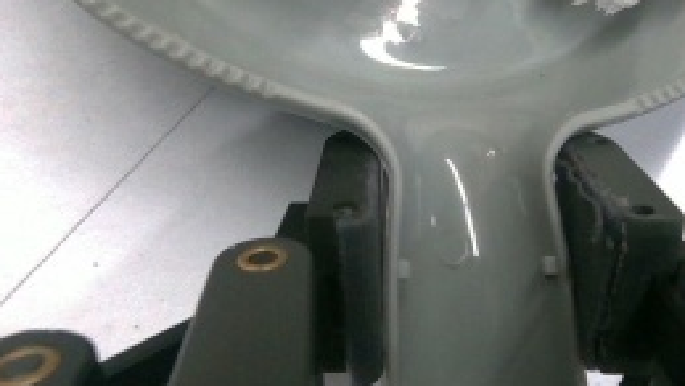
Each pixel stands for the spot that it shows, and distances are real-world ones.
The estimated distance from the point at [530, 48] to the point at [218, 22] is 6 centimetres.
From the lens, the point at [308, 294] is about 7 centimetres away.
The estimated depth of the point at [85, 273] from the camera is 11 centimetres.
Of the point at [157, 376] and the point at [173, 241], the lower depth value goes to the point at [157, 376].
